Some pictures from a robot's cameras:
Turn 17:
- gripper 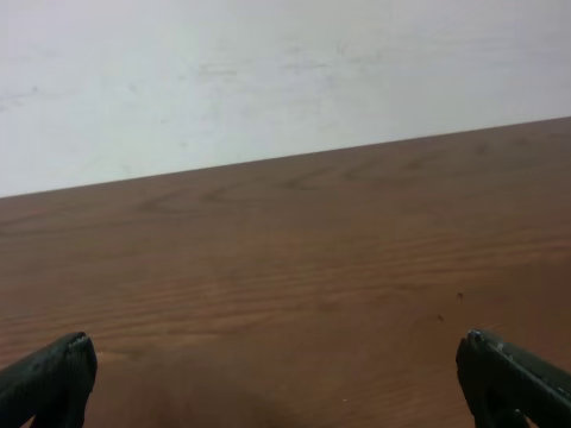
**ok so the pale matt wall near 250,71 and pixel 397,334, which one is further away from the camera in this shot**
pale matt wall near 250,71

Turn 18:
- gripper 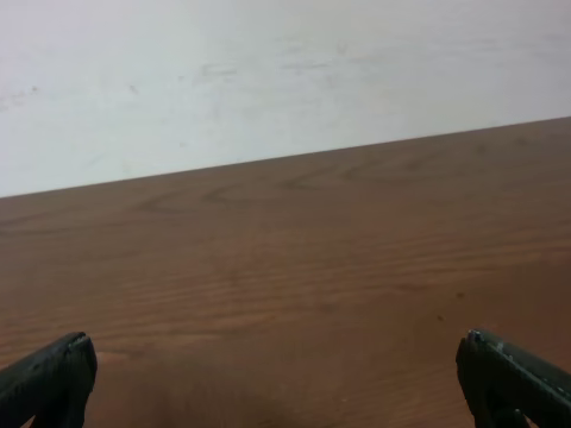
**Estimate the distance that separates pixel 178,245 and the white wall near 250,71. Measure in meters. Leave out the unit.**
0.270

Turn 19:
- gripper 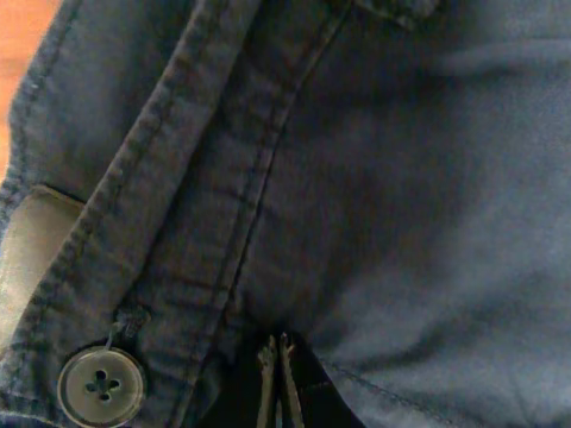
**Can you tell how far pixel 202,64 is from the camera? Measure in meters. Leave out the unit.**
0.092

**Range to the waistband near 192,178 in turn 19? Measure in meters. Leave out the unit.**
0.099

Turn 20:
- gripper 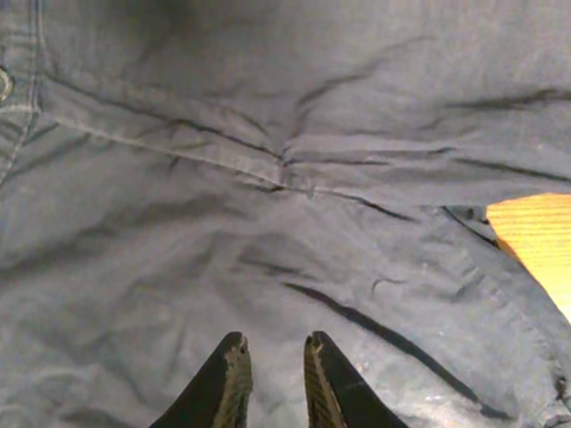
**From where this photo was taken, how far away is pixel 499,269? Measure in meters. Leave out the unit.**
0.300

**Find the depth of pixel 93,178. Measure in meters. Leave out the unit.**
0.221

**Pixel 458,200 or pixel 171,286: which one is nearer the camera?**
pixel 171,286

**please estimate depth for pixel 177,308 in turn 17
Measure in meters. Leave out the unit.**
0.343

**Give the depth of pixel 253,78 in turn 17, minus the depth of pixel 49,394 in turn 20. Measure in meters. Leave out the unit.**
0.316

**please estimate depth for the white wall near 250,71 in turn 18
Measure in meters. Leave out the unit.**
0.541

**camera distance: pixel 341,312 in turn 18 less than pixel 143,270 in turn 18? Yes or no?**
yes

